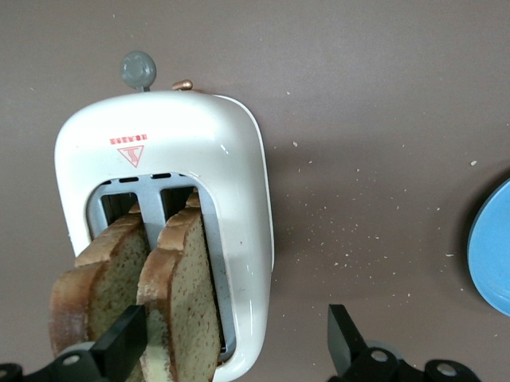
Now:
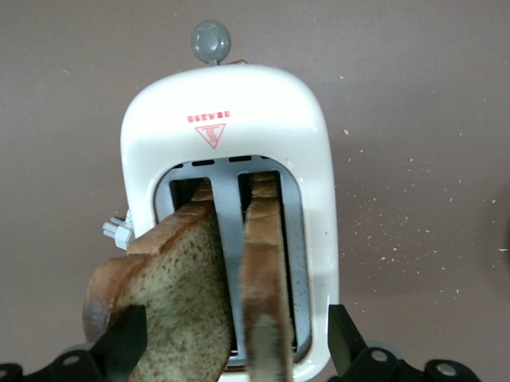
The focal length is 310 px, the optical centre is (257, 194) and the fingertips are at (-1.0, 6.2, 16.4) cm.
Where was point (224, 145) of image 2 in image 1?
[144, 164]
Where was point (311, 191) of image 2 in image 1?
[225, 204]
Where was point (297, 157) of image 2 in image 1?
[209, 175]
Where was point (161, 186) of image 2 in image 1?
[93, 201]
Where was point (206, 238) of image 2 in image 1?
[143, 245]
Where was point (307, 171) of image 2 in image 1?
[219, 186]
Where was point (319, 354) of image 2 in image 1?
[245, 354]
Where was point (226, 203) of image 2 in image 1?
[152, 214]
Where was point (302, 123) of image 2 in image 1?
[212, 144]
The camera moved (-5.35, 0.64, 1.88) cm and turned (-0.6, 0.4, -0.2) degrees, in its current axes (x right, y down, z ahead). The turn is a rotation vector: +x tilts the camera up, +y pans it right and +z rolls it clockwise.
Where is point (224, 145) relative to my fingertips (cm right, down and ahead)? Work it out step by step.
Same point in image 1: (144, 164)
Lens distortion: small
Without the rotation = (144, 164) rotated by (0.6, -0.4, 0.2) degrees = (142, 160)
Shift in x = 142 - 224 = -82 px
Pixels from centre = 142 - 257 = -115 px
Depth = (focal length * move right - pixels from centre * move ahead) / shift = (310 * (-5.35) - (-115) * 1.88) / (-82) = (-1658.5 - (-216.2)) / (-82) = -1442.3 / (-82) = 17.6 cm
Right of the camera = (x - centre x) * depth / focal length = (224 - 257) * 17.6 / 310 = -1.9 cm
Down from the camera = (y - centre y) * depth / focal length = (145 - 194) * 17.6 / 310 = -2.8 cm
Offset = (right, down, depth) - fingertips = (-1.9, -2.8, 17.6) - (-1.0, 6.2, 16.4) = (-0.9, -9.0, 1.2) cm
Between the fingers? no
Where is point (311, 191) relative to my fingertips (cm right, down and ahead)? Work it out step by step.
Same point in image 1: (225, 204)
Lens distortion: small
Without the rotation = (225, 204) rotated by (0.6, -0.4, 0.2) degrees = (223, 201)
Shift in x = 223 - 311 = -88 px
Pixels from centre = 223 - 257 = -34 px
Depth = (focal length * move right - pixels from centre * move ahead) / shift = (310 * (-5.35) - (-34) * 1.88) / (-88) = (-1658.5 - (-63.92)) / (-88) = -1594.58 / (-88) = 18.1 cm
Right of the camera = (x - centre x) * depth / focal length = (311 - 257) * 18.1 / 310 = 3.2 cm
Down from the camera = (y - centre y) * depth / focal length = (191 - 194) * 18.1 / 310 = -0.2 cm
Offset = (right, down, depth) - fingertips = (3.2, -0.2, 18.1) - (-1.0, 6.2, 16.4) = (4.2, -6.4, 1.7) cm
Between the fingers? no
